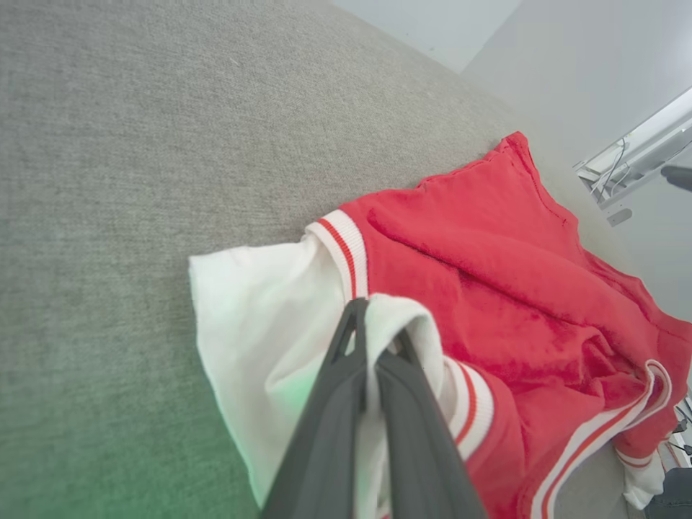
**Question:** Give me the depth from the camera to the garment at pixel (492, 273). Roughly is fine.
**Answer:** Close to 19 cm.

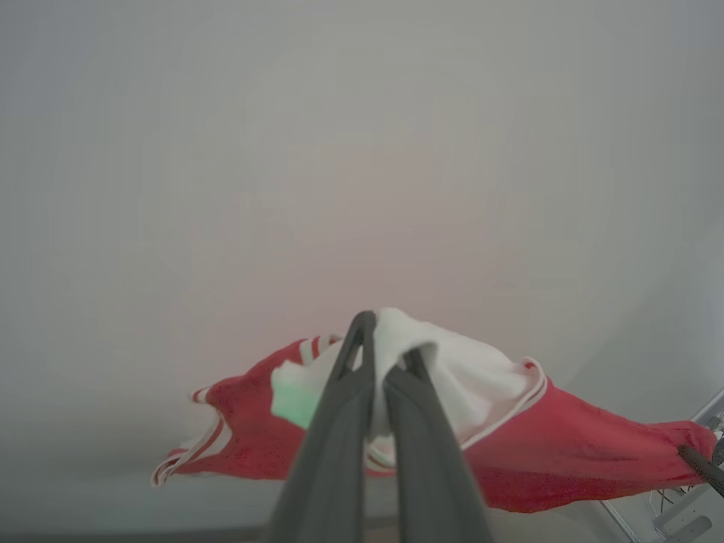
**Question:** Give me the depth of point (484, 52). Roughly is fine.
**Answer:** Close to 26 cm.

